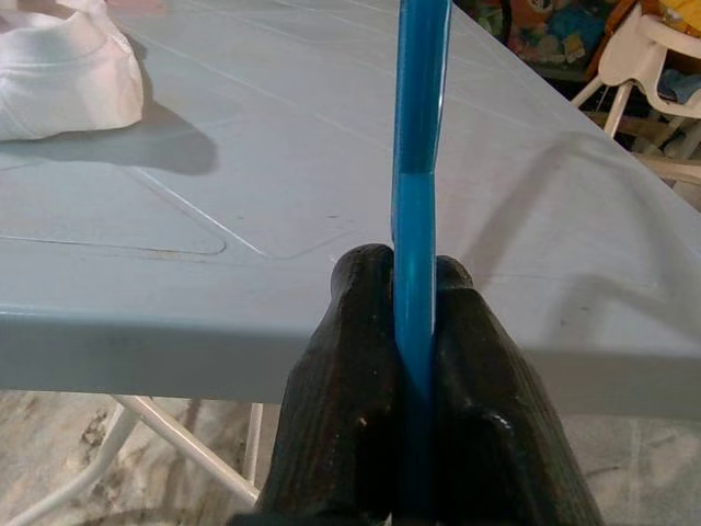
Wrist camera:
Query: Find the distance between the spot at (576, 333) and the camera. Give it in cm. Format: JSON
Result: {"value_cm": 16}
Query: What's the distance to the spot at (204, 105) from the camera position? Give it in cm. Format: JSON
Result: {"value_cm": 26}
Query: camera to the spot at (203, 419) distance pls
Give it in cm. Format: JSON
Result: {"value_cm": 87}
